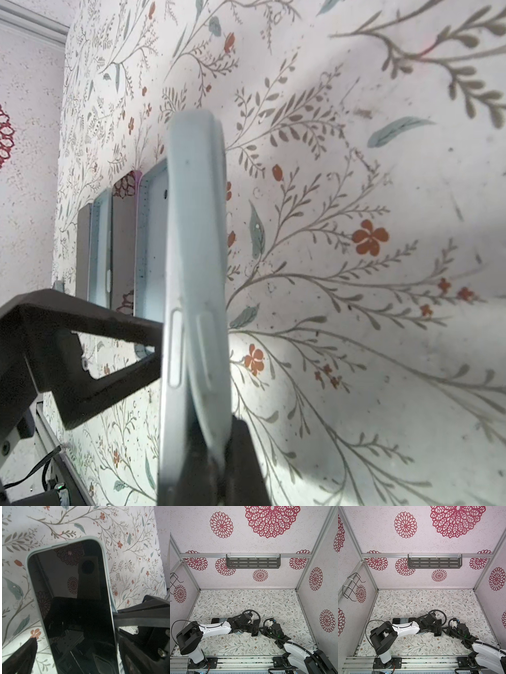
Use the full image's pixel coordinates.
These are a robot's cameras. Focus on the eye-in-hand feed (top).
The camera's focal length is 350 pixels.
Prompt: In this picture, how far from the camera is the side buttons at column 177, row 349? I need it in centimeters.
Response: Around 8.1 centimeters

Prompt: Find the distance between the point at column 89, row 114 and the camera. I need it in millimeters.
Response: Around 492 millimeters

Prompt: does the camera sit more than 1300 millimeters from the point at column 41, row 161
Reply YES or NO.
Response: NO

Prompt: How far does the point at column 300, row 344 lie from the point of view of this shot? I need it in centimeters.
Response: Around 16.5 centimeters

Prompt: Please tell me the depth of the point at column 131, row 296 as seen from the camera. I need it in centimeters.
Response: Around 31.4 centimeters

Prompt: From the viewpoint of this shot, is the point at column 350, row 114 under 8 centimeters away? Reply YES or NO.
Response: NO

